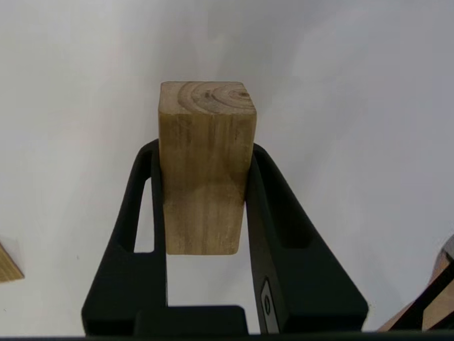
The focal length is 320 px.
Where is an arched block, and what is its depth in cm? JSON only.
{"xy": [205, 167], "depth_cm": 10.1}
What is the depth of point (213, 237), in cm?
11.7
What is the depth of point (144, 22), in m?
0.149
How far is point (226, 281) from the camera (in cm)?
23.9
